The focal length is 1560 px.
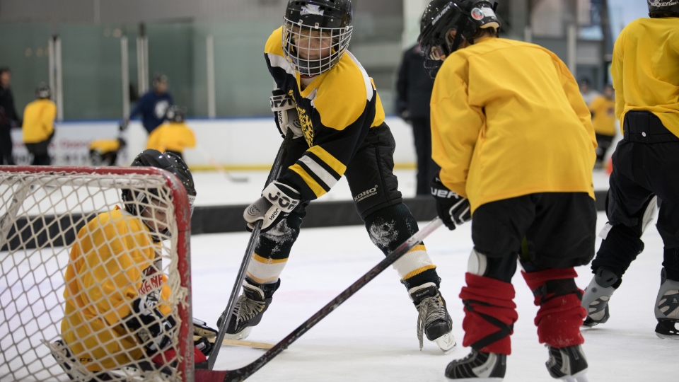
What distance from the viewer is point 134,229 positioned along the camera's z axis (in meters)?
3.30

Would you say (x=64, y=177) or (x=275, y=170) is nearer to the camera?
(x=64, y=177)

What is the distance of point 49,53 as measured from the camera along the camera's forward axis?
1997 cm

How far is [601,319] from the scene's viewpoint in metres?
4.48

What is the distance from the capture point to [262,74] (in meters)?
20.4

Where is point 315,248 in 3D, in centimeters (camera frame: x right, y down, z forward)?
(-12, 29, 773)

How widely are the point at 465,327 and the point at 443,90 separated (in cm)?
48

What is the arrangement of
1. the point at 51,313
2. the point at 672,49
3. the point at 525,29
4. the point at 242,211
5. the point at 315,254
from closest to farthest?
the point at 672,49 < the point at 51,313 < the point at 315,254 < the point at 242,211 < the point at 525,29

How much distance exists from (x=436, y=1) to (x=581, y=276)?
2.87 meters

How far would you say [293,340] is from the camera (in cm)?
337

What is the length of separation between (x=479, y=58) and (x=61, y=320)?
1.09 meters

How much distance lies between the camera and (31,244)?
24.3ft

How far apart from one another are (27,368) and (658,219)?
1.72 metres

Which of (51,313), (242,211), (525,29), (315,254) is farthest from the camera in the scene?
(525,29)

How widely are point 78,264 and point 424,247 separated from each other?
1212 mm

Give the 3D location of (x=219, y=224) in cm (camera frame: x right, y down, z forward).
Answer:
(-69, 19, 893)

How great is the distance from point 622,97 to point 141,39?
16.2m

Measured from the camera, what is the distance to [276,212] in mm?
3859

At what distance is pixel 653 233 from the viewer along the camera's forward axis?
8.35 meters

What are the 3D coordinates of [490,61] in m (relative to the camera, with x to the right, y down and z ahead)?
(0.30, -0.26, 3.09)

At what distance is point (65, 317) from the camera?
332 cm

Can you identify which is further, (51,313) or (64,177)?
(51,313)

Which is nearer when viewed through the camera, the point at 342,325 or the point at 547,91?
the point at 547,91
